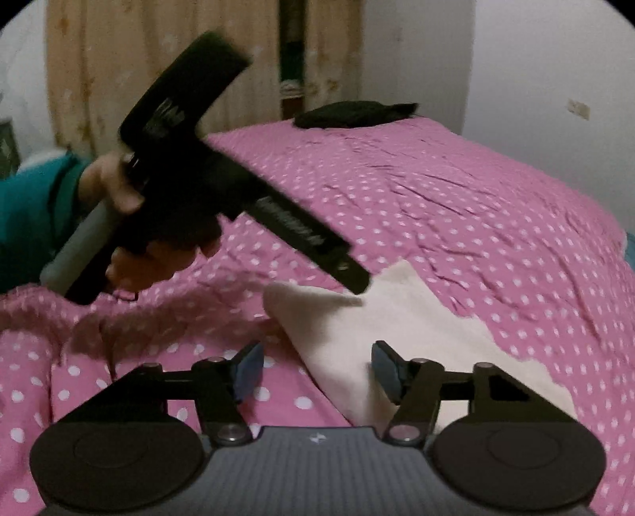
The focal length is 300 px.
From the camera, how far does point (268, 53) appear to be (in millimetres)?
1623

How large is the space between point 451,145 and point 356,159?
54.0cm

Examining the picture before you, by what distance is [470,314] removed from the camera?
27.9 centimetres

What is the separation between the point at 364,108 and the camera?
1.172 meters

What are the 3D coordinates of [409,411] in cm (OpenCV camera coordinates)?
(2.2, 3.3, 6.3)

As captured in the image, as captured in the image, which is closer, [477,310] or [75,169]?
[75,169]

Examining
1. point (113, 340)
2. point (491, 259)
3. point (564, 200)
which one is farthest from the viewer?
point (564, 200)

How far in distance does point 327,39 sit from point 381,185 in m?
2.048

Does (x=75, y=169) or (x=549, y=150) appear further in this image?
(x=549, y=150)

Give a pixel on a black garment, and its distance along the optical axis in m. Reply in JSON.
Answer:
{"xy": [353, 113], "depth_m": 1.142}

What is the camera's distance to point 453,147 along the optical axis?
89.5 centimetres

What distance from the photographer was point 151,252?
6.10 inches

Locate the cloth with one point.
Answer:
[397, 337]

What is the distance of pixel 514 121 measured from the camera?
1532 millimetres

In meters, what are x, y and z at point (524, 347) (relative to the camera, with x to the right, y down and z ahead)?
(0.209, 0.074, 0.239)

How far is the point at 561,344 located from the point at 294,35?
3.024 m

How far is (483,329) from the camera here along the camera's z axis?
9.42 inches

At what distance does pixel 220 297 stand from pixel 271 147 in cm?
78.3

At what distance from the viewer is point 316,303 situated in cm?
20.3
